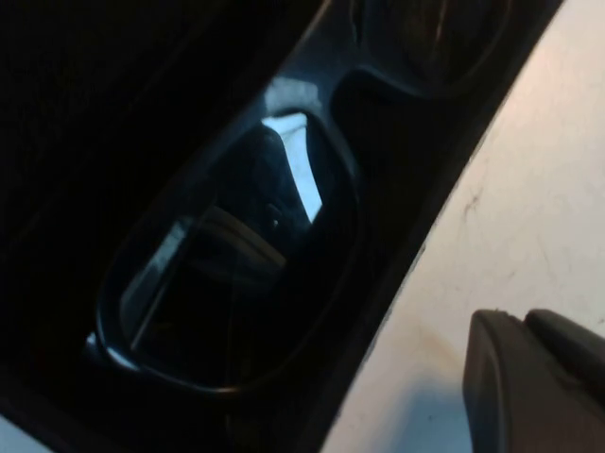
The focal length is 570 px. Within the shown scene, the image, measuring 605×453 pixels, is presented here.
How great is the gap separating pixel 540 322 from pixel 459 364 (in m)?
0.035

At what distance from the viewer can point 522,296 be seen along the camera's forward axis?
140 mm

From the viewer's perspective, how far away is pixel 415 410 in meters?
0.132

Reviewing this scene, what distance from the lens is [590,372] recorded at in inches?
3.43

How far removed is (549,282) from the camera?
0.141 m

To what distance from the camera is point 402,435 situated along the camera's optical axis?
0.429 feet

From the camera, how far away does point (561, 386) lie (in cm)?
8.3

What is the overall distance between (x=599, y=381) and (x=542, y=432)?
0.064ft

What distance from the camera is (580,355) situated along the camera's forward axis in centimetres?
9.2

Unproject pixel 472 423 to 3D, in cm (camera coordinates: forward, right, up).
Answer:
(11.1, 3.3, -3.7)

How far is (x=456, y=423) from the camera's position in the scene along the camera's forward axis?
13.2cm

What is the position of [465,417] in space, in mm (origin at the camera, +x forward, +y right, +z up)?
(132, 38, -42)

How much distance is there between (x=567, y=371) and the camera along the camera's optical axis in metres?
0.089

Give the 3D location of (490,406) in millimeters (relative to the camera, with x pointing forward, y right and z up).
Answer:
(98, 32, -29)
